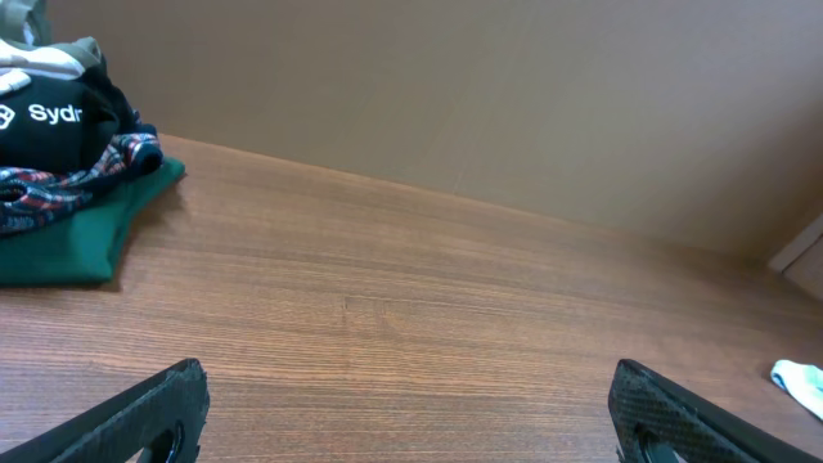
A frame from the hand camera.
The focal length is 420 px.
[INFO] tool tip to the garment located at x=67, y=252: 31.2 cm
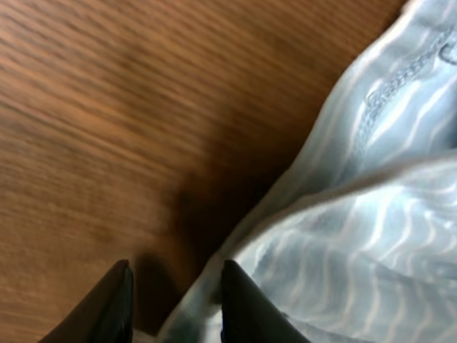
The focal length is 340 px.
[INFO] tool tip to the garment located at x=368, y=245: 7.7 cm
